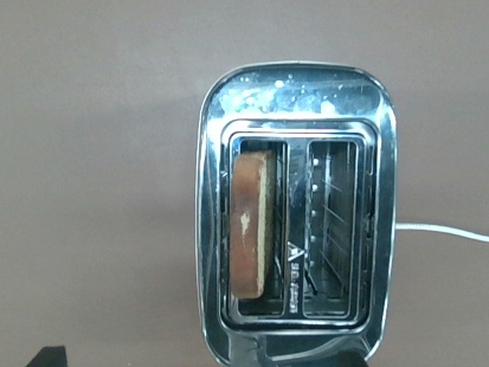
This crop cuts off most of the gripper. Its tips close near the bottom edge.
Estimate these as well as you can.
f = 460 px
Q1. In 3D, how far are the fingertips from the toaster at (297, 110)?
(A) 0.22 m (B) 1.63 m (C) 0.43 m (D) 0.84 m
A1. A

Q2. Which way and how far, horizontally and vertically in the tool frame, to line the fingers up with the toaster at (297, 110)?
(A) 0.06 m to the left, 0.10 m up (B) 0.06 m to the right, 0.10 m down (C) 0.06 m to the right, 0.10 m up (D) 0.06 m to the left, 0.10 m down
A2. C

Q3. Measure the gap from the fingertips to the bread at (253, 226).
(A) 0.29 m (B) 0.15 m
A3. B

